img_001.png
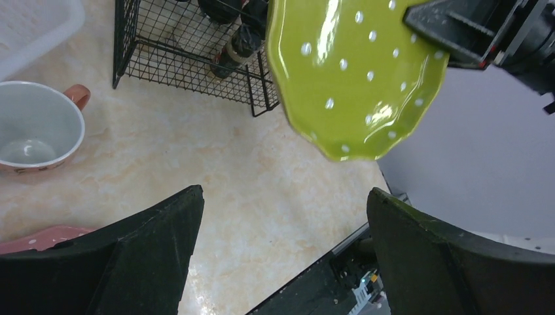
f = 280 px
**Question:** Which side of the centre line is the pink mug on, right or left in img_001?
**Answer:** Left

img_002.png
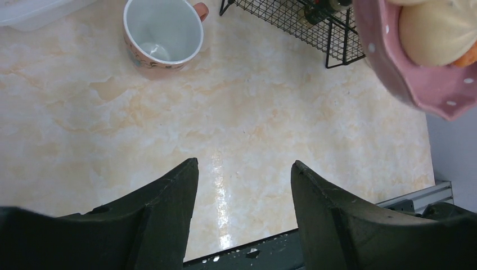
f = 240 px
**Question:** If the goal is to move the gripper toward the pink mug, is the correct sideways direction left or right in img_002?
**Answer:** Left

